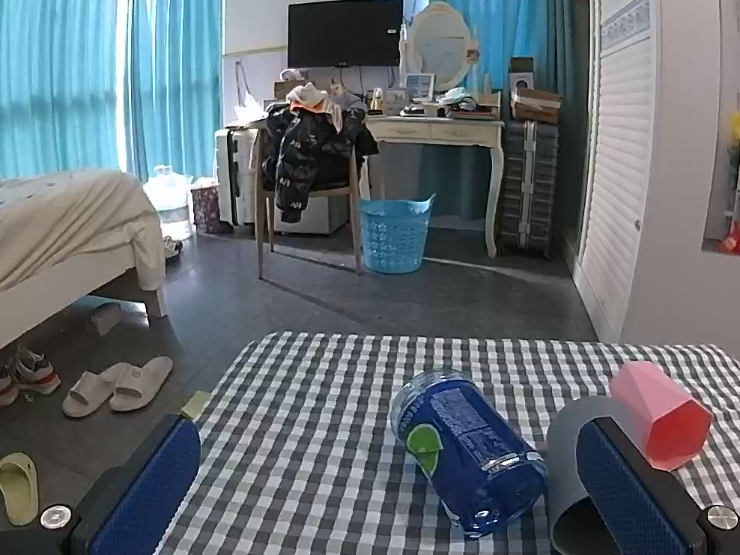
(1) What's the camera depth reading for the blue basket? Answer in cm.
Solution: 213.0
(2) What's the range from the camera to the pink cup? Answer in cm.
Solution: 29.3
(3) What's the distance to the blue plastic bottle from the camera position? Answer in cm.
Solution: 24.5
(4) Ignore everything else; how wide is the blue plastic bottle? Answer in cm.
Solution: 6.2
